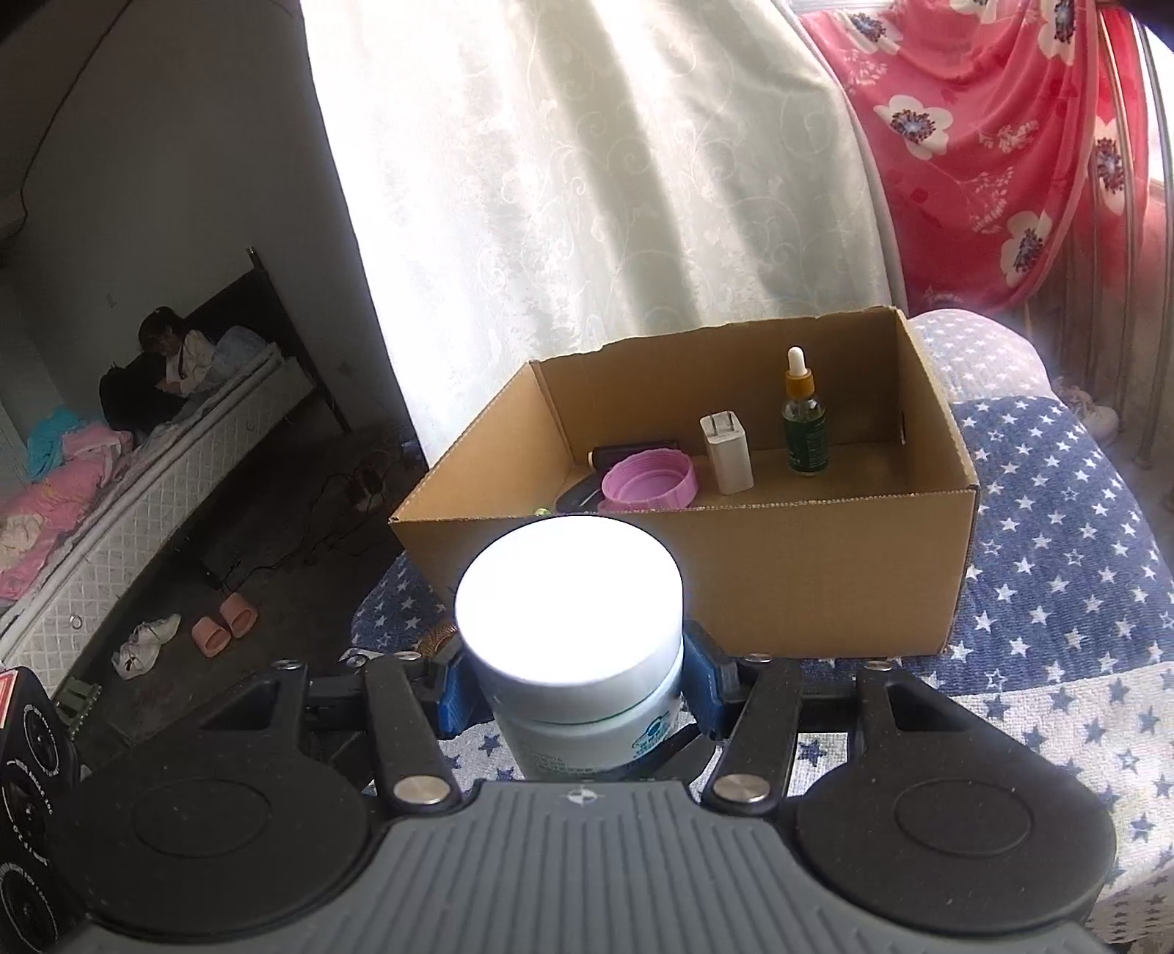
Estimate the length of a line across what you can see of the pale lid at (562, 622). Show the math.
Real span ≈ 4.2 cm
Endpoints: (473, 658), (680, 576)
Span in pixels = √((680 − 473)² + (658 − 576)²) = 223 px
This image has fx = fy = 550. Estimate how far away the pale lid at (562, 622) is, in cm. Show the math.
Depth = focal length × real span / span in pixels = 550 × 4.2 / 223 = 10.4 cm
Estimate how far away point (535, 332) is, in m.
0.75
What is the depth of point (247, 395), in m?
1.85
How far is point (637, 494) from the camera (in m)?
0.43
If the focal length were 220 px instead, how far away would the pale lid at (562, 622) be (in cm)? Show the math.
Depth = focal length × real span / span in pixels = 220 × 4.2 / 223 = 4.1 cm
